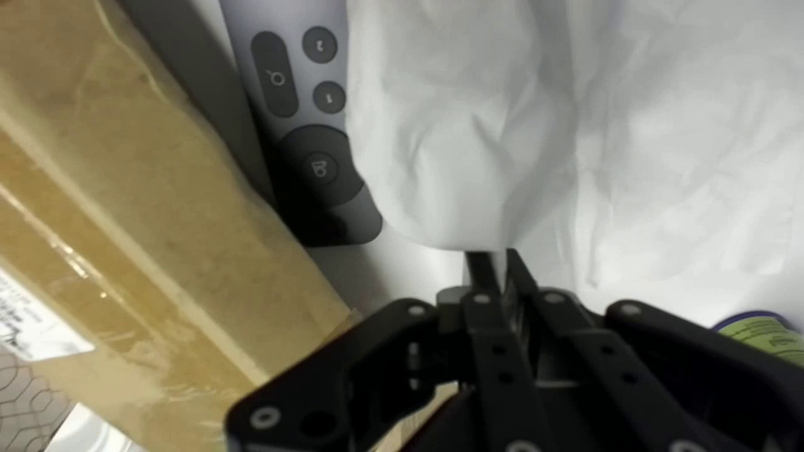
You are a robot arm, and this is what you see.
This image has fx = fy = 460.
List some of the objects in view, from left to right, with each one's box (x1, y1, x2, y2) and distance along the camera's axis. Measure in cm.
brown cardboard box: [0, 0, 349, 452]; 13.3 cm
gray remote control: [220, 0, 383, 246]; 17.2 cm
green can: [713, 311, 804, 366]; 23.8 cm

